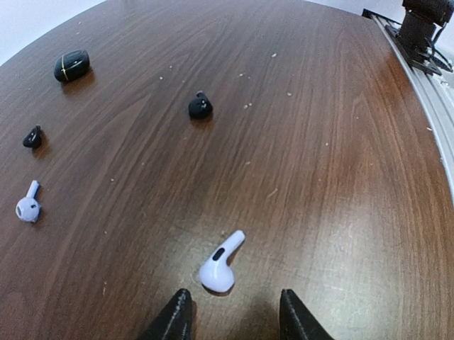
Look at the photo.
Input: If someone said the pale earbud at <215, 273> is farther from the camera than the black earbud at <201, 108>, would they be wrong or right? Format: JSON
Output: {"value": "wrong"}
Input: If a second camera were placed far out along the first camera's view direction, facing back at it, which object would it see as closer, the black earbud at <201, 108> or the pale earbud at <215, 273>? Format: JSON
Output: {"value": "the black earbud"}
